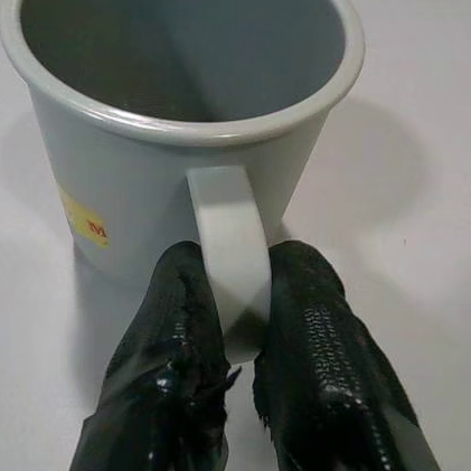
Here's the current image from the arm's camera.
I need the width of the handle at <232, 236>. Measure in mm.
about 11 mm
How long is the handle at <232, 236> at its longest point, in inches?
about 1.4 in
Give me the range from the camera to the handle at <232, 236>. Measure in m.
about 0.079 m
